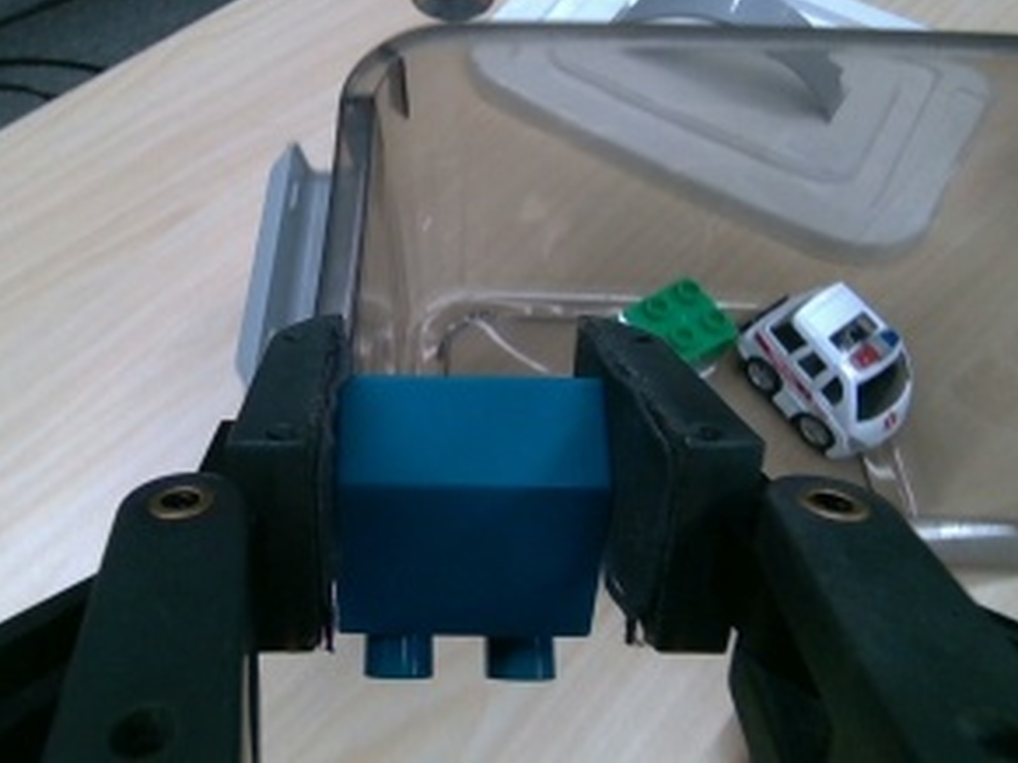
[request] From where this photo was taken, how far away is the small white toy car (mm)? Just the number.
[reply] 277
[request] How far should the jaws open to grab the small white toy car (mm)? Just the number.
[reply] 65
